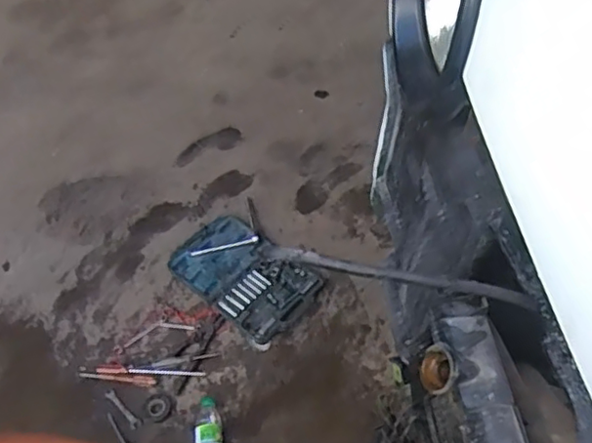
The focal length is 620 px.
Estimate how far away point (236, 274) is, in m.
1.65
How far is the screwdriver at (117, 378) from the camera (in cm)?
154.7
